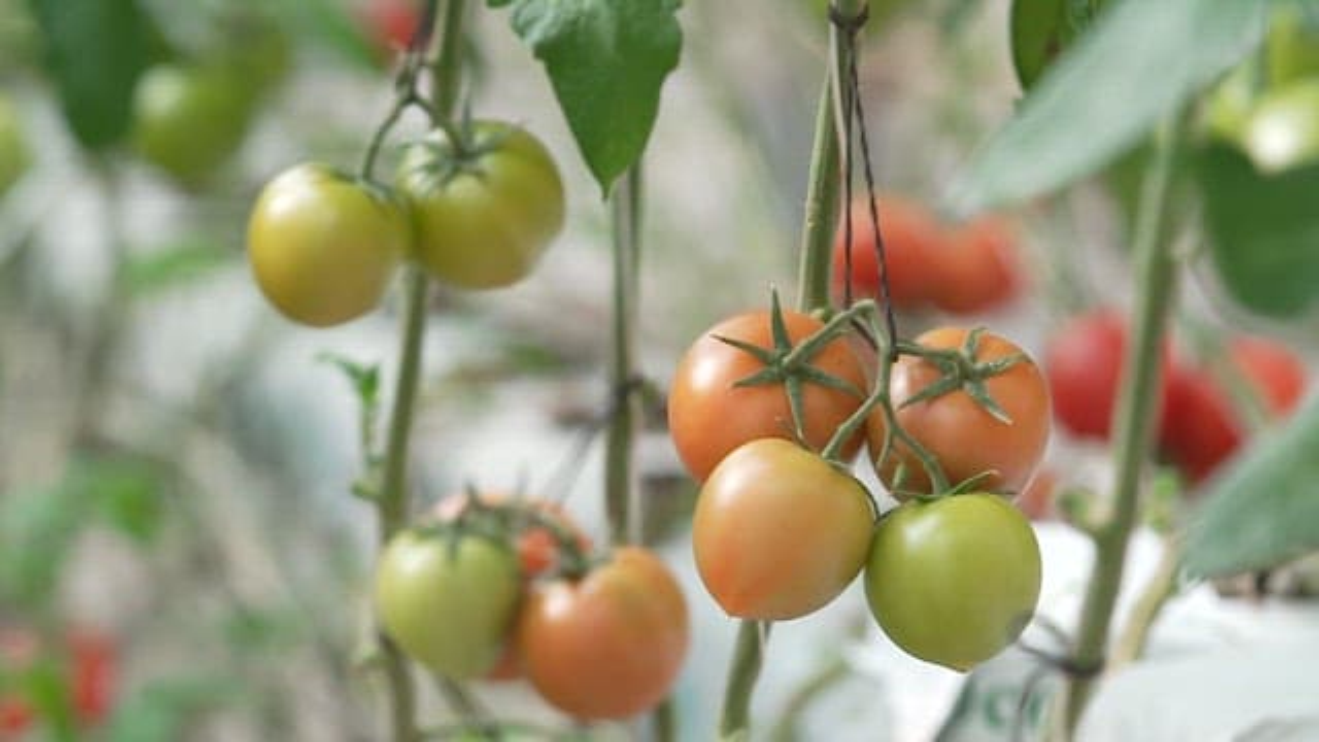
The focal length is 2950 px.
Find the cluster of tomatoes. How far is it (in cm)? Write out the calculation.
Pixel: (825, 516)
Opposite edges: (672, 388), (1039, 557)
Size in the image = sqrt((1039 - 672)^2 + (557 - 388)^2) = 404 px
Actual size ≈ 12.0 cm
Depth = focal length * actual size / size in the image = 2950 * 12.0 / 404 = 87.6 cm
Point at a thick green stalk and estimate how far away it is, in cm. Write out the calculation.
Pixel: (625, 365)
Opposite edges: (621, 543), (637, 163)
Size in the image = sqrt((637 - 621)^2 + (543 - 163)^2) = 380 px
Actual size ≈ 14.9 cm
Depth = focal length * actual size / size in the image = 2950 * 14.9 / 380 = 115.7 cm
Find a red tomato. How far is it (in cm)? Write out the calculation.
Pixel: (755, 407)
Opposite edges: (668, 411), (862, 369)
Size in the image = sqrt((862 - 668)^2 + (411 - 369)^2) = 198 px
Actual size ≈ 6.0 cm
Depth = focal length * actual size / size in the image = 2950 * 6.0 / 198 = 89.4 cm
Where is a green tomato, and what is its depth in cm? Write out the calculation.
Pixel: (953, 578)
Opposite edges: (881, 625), (1029, 528)
Size in the image = sqrt((1029 - 881)^2 + (625 - 528)^2) = 177 px
Actual size ≈ 5.2 cm
Depth = focal length * actual size / size in the image = 2950 * 5.2 / 177 = 86.7 cm
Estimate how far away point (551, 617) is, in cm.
111.0
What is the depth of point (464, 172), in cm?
102.5
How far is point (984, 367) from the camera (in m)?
0.886
